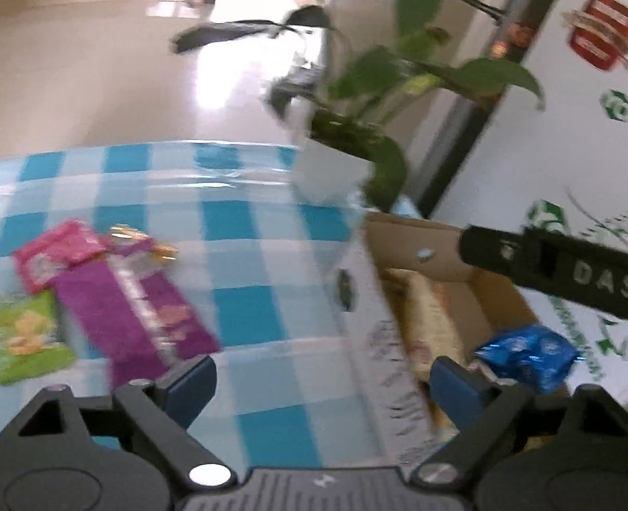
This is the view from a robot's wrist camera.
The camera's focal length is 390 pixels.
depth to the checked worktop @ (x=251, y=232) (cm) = 38.6
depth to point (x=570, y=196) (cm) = 36.9
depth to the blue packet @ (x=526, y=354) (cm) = 29.7
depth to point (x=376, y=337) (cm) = 29.0
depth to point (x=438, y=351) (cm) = 29.5
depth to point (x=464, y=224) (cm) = 55.0
